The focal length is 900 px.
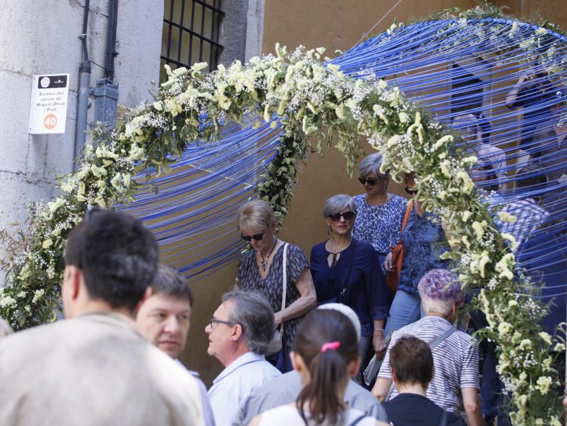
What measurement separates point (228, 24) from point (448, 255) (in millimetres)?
4431

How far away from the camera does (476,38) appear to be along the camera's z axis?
590 cm

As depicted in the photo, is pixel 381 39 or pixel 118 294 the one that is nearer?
pixel 118 294

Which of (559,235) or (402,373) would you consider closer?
(402,373)

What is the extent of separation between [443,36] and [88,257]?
165 inches

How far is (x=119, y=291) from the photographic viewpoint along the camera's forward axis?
2.23m

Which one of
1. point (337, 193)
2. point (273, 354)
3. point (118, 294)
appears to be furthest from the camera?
point (337, 193)

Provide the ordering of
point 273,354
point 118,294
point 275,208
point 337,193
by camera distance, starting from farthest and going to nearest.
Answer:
point 337,193 → point 275,208 → point 273,354 → point 118,294

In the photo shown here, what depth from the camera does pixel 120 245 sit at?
2254 mm

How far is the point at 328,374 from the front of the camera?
9.01ft

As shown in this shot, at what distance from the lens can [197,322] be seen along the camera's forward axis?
7509mm

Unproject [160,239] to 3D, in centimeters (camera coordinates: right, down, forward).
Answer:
(-90, 20, 659)

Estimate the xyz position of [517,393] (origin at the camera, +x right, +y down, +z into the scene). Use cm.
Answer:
(112, 86, 432)

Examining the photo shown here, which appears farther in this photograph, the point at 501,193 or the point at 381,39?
the point at 381,39

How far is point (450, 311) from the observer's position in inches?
194

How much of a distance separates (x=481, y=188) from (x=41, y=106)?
298cm

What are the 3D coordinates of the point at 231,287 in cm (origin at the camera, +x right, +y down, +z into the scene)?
(-43, 62, 750)

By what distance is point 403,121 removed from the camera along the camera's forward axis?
15.3 ft

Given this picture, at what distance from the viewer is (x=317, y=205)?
8770 mm

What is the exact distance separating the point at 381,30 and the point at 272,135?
281cm

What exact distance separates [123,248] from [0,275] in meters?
3.80

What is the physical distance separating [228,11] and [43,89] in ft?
9.11

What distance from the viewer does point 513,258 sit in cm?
440
